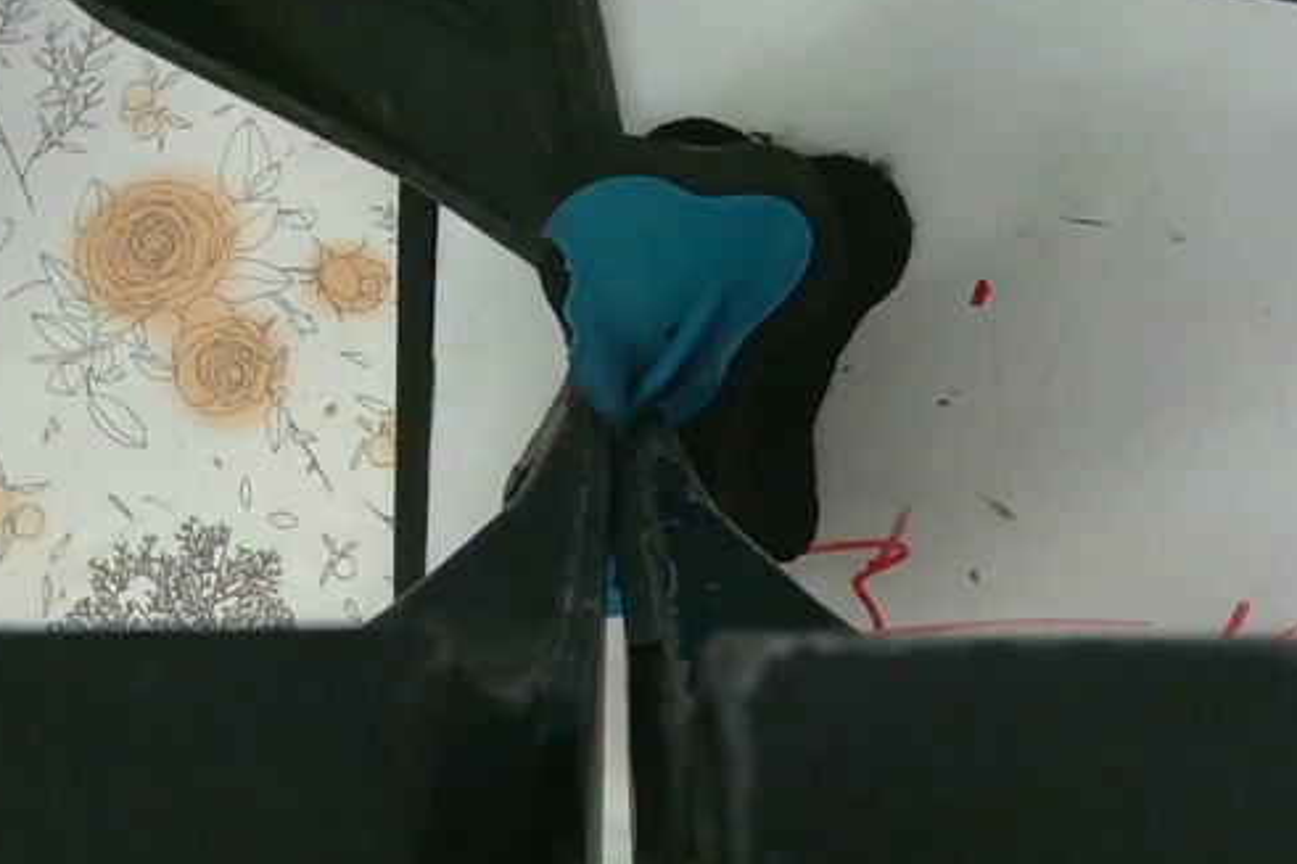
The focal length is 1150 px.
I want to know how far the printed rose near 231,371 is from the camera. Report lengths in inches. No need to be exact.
I'd say 12 in.
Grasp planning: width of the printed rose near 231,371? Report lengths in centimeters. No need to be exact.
It's about 3 cm across.
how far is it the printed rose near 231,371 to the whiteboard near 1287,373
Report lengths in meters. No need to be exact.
Roughly 0.24 m in a straight line.
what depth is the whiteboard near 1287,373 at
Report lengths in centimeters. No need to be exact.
Depth: 14 cm.
